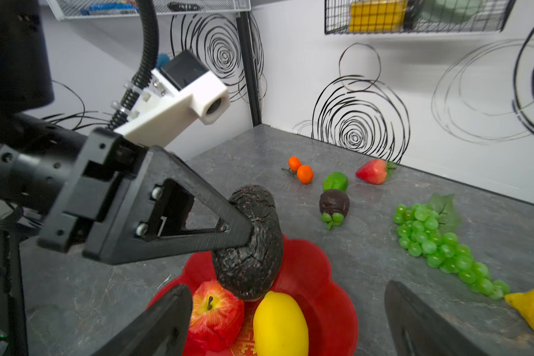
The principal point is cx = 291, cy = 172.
Give the vector from the gripper fingertips to the avocado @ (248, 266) in centimetres, in the camera frame with x forward, y right, z up.
(4.8, -2.6, -0.9)
